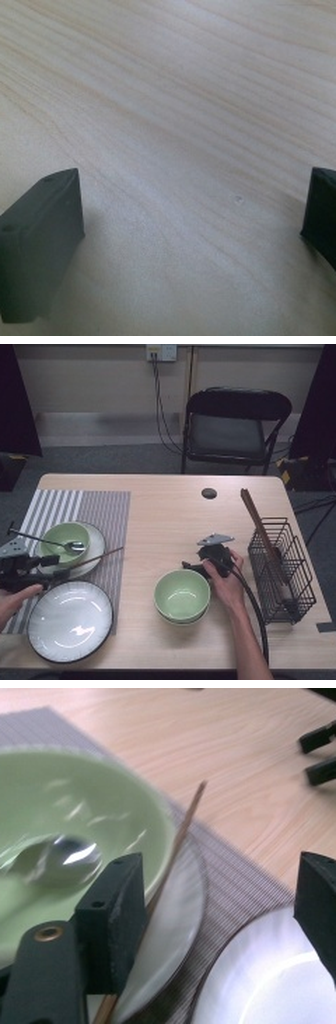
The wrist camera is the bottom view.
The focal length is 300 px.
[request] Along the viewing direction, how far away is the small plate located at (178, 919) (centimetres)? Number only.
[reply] 17.6
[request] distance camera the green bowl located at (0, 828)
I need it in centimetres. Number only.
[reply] 18.2
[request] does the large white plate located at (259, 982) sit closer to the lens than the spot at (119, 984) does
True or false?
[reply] false
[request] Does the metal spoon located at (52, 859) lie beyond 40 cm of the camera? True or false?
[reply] false
